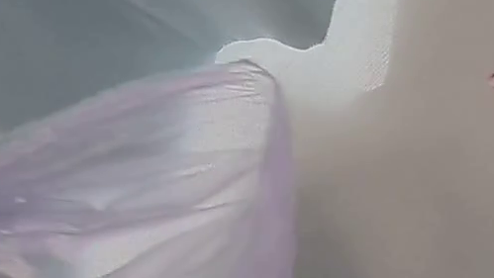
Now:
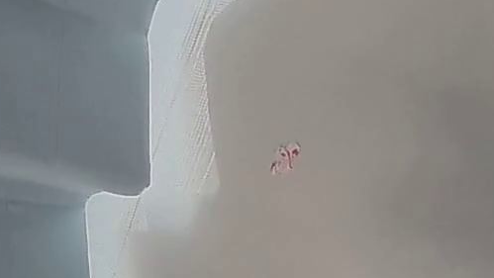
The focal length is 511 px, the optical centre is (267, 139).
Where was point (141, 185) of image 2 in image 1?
[312, 41]
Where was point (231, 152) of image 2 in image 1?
[439, 44]
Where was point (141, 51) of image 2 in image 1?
out of view
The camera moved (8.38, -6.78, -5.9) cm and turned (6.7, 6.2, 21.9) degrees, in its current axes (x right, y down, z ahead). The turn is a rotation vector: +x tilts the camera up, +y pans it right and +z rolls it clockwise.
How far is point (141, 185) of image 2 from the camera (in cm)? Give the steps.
In image 1: (312, 41)
Lens distortion: small
Without the rotation = (312, 41) rotated by (-6.7, -6.2, -21.9) degrees = (230, 101)
Disparity in x = 230 - 141 = 89 px
Pixels from centre = 230 - 267 = -37 px
Depth = (focal length · move right - pixels from centre · move ahead) / disparity = (511 · 8.38 - (-37) · (-5.9)) / 89 = (4282.18 - 218.3) / 89 = 4063.88 / 89 = 45.7 cm
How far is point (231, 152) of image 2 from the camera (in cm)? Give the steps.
In image 1: (439, 44)
Lens distortion: too large to triangulate
Depth ≈ 40.8 cm
